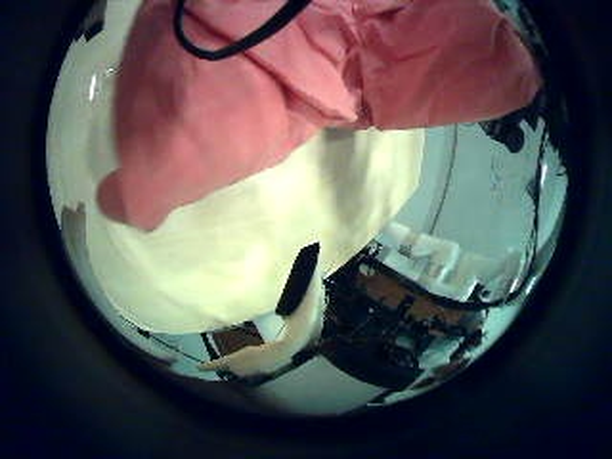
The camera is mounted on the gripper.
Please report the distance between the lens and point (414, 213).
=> 42.0 in
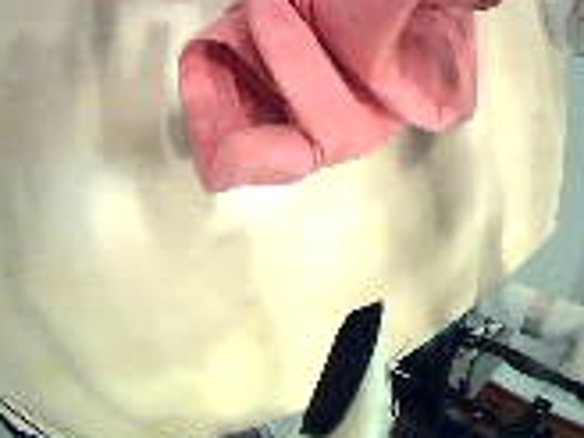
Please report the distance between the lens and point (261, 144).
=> 4.2 in
